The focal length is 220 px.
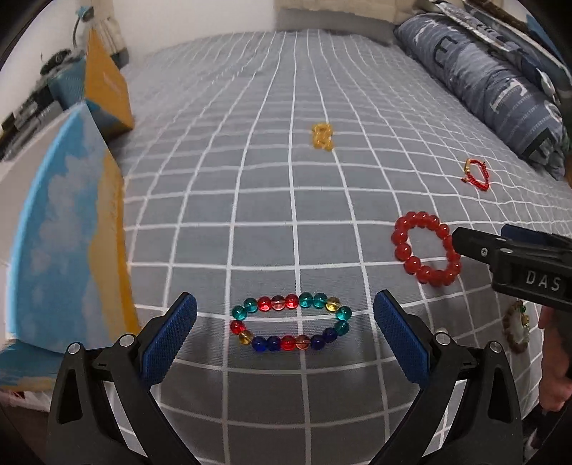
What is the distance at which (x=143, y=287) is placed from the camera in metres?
0.150

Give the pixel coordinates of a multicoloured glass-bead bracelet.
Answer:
(291,324)

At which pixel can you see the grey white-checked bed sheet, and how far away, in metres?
(271, 200), 0.190 metres

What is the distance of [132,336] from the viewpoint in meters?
0.064

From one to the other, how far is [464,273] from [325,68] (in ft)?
1.975

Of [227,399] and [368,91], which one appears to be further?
[368,91]

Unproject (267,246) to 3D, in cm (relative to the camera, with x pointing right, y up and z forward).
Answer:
(-1.3, -0.9, 16.6)

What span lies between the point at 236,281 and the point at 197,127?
0.804ft

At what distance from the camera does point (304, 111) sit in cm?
29.6

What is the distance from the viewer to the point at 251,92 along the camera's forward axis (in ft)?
1.164

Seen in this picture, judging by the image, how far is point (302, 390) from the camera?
110 mm

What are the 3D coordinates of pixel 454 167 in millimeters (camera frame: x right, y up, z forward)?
(240, 95, 229)

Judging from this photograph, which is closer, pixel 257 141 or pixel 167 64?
pixel 257 141

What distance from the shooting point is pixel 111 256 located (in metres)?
0.137

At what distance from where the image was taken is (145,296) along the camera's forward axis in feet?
0.479

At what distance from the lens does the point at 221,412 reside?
9.9 cm

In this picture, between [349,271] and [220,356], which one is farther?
[349,271]

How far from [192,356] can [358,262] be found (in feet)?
0.451

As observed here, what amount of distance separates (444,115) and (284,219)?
0.486 metres
